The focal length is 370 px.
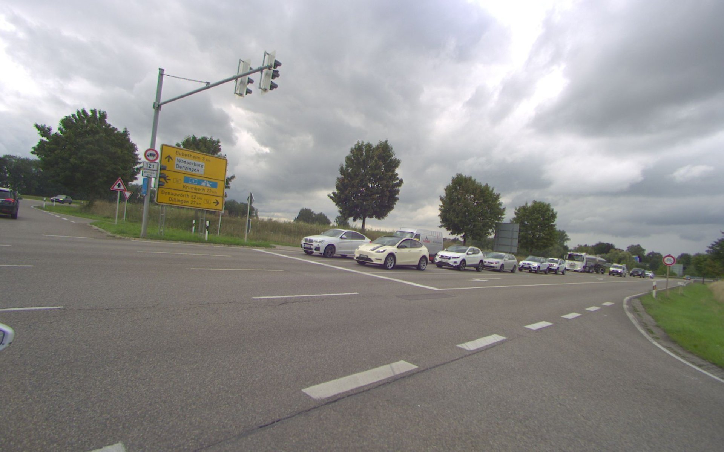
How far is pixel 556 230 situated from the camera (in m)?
61.6

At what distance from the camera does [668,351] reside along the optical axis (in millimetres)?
7477

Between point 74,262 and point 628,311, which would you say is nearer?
point 74,262

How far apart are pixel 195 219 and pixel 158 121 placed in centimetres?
2004

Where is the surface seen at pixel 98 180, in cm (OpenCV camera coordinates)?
(-2845, -572, 3987)

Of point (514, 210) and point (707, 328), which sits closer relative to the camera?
point (707, 328)

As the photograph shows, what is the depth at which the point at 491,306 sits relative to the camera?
10.3 meters

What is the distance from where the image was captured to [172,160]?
18.3 meters

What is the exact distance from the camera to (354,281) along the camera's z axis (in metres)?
11.4

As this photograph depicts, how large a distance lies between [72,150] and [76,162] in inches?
45.1

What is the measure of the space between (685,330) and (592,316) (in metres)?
2.10

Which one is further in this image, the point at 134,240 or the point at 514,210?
the point at 514,210

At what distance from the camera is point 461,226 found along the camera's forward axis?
1921 inches

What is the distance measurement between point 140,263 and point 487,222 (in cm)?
4557

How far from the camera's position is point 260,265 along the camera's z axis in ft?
41.0

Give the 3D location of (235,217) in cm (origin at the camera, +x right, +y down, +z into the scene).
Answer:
(-1282, -177, 3712)

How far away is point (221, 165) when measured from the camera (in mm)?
20112

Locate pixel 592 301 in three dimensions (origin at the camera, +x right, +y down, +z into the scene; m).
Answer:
(9.24, 2.54, 15.01)

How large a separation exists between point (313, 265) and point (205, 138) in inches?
1037

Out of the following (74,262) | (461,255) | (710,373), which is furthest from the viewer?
(461,255)

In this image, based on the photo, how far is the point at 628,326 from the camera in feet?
33.0

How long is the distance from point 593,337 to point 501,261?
21245 millimetres

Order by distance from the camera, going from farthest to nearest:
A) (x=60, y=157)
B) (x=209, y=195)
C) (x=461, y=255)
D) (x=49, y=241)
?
(x=60, y=157)
(x=461, y=255)
(x=209, y=195)
(x=49, y=241)
